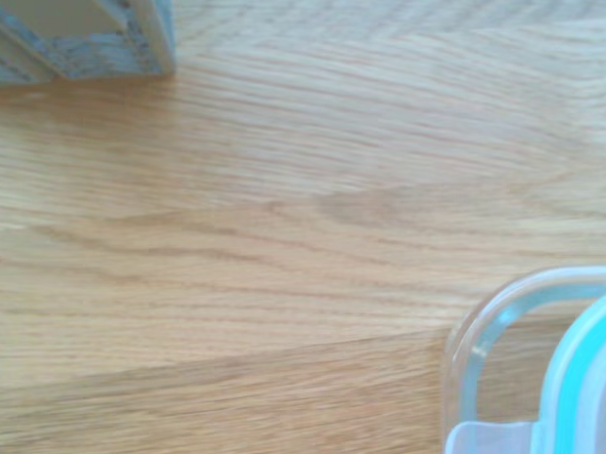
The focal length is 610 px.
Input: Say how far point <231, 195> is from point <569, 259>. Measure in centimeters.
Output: 12.1
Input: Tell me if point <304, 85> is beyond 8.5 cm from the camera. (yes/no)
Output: yes
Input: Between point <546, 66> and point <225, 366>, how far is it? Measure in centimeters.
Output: 15.3
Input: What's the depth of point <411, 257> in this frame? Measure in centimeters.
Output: 21.3
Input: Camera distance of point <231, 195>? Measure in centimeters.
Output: 20.9
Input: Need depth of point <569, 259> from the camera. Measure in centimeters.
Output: 21.7
